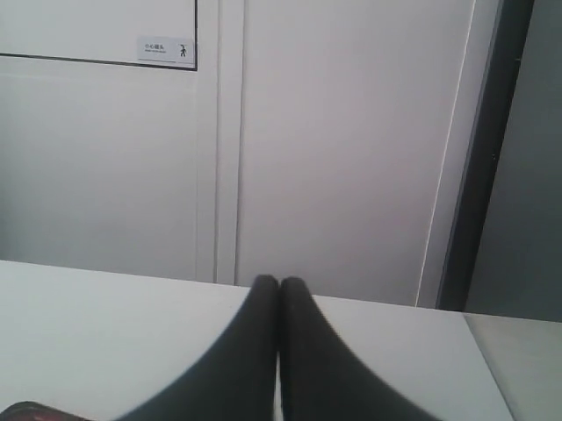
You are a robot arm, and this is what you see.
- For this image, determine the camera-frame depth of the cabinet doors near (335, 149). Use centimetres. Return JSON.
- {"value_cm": 101.3}
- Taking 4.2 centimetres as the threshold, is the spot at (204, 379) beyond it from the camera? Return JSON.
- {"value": true}
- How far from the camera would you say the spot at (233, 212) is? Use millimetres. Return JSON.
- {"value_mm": 1090}
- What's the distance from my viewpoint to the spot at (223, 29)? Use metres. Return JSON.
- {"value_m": 0.992}
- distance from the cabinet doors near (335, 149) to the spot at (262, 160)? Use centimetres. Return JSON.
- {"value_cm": 17.7}
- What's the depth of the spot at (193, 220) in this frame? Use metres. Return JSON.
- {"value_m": 1.113}
